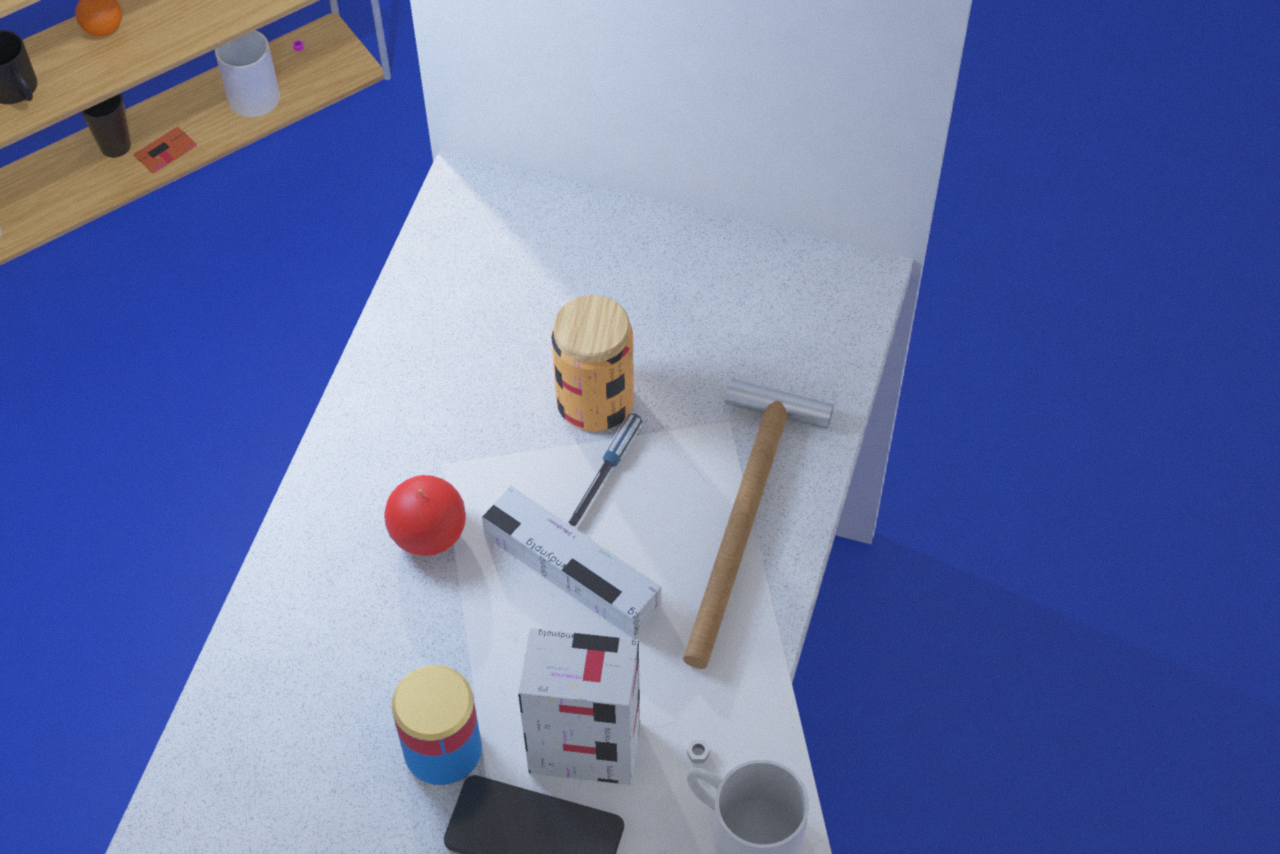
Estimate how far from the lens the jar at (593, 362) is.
1.96 m
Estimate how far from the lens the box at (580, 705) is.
1.72 m
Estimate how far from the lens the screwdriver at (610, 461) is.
2.03 m
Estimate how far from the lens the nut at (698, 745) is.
1.87 m
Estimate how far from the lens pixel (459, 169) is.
2.26 m
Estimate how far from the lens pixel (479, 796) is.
1.84 m
